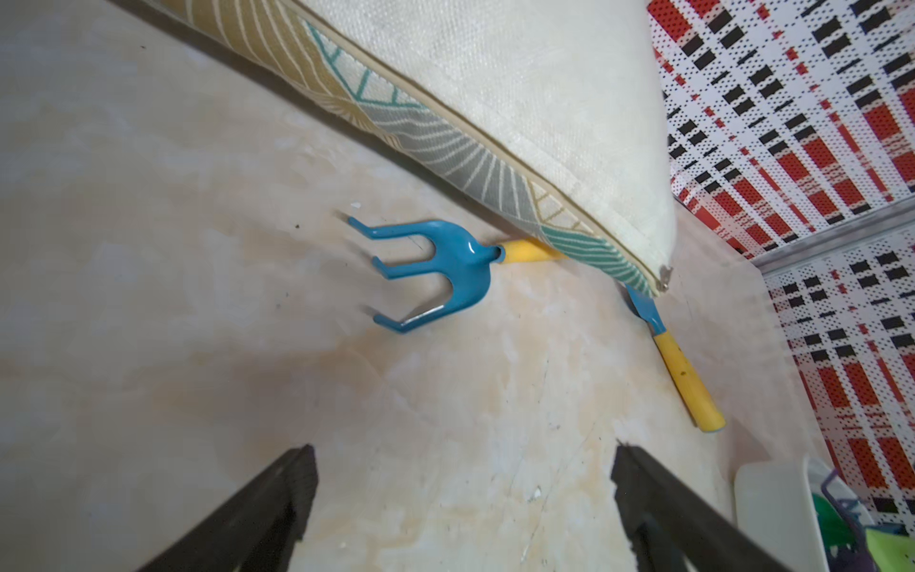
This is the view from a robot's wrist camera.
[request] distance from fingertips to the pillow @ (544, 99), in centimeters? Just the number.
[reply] 15.4
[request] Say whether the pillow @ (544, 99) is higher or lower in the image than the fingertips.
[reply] higher
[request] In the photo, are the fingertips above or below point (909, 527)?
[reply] above
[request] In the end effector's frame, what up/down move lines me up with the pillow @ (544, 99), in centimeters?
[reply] up by 9.2
